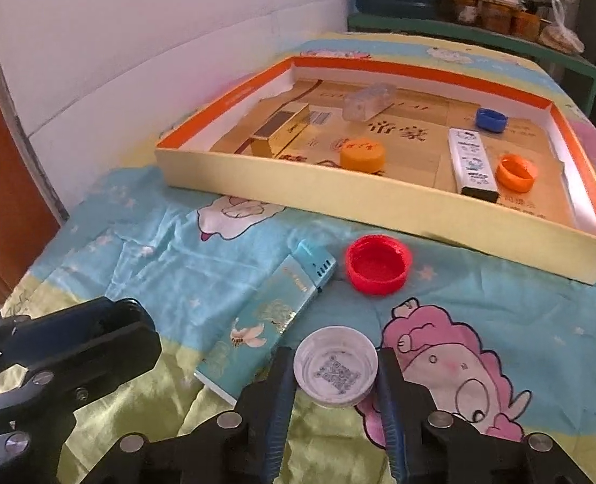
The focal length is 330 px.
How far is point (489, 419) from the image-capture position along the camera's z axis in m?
0.099

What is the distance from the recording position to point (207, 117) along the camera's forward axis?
25.7 centimetres

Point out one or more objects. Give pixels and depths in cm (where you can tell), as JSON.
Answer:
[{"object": "yellow box", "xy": [283, 129], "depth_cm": 23.8}, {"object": "white cap", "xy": [335, 372], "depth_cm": 11.2}, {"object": "orange ring cap", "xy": [516, 172]}, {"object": "white remote-like bar", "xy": [472, 161], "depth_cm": 19.5}, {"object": "light-blue slim box", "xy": [264, 322], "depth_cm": 13.4}, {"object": "clear cube", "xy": [368, 103]}]

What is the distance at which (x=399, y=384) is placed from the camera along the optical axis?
0.091 meters

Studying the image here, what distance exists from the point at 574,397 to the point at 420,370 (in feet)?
0.250

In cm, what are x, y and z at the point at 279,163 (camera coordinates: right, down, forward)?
(-1.0, -4.2, 17.5)

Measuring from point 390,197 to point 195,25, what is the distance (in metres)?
0.347

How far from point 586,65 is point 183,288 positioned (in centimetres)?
113.9

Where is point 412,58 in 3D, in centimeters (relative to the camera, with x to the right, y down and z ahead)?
(17.2, -29.8, 44.6)

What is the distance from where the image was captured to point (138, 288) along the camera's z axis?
0.168 m

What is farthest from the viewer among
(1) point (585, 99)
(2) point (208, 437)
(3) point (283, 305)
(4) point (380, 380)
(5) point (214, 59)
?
(1) point (585, 99)

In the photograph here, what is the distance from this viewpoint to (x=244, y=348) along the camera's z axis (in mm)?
127

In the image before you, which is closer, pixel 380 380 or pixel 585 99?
pixel 380 380

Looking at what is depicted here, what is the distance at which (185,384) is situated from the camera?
128 millimetres

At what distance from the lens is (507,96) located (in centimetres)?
26.9

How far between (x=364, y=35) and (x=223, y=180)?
609mm

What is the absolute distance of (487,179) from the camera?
18.1 centimetres

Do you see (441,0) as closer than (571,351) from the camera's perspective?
No
